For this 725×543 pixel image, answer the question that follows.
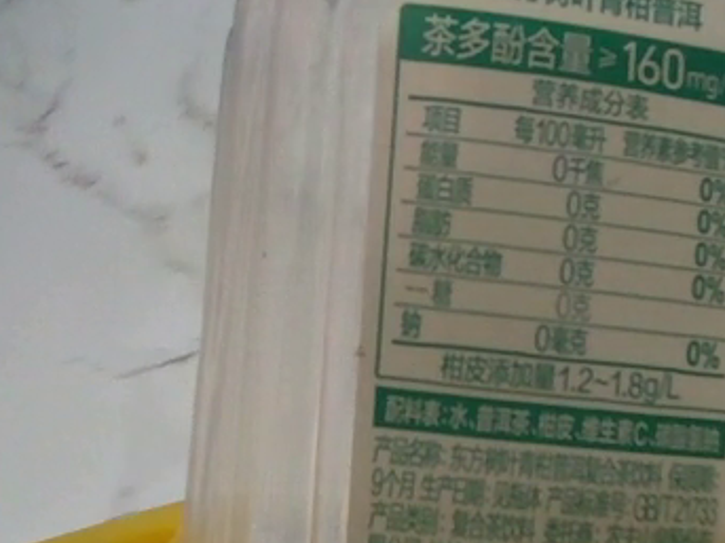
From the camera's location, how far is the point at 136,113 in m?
0.207

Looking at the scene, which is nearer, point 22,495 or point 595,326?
point 595,326

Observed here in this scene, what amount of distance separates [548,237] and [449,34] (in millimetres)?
17

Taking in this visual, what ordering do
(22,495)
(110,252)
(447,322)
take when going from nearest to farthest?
(447,322)
(22,495)
(110,252)

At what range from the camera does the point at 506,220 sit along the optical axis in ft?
0.201

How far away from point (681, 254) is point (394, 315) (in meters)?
0.023

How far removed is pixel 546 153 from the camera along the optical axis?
0.061 metres

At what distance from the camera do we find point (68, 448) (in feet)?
0.593

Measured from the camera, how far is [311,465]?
6.2cm

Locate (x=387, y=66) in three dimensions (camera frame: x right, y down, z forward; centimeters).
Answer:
(0.2, -1.5, 6.2)

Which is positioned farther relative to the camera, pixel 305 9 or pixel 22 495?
pixel 22 495

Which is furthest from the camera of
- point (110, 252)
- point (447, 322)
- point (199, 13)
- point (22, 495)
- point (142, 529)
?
point (199, 13)

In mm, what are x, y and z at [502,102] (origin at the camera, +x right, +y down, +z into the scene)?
(10, -13, 61)

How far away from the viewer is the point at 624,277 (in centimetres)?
6.2

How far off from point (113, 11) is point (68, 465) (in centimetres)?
11.0

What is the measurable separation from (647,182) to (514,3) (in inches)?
0.67

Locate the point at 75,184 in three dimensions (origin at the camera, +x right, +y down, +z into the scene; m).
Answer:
(-0.065, -0.020, 0.197)

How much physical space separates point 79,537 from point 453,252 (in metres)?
0.048

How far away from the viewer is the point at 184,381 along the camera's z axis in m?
0.193

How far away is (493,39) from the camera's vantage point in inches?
2.41

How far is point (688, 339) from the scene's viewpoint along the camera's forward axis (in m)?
0.063

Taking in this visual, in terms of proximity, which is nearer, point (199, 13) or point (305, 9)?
point (305, 9)
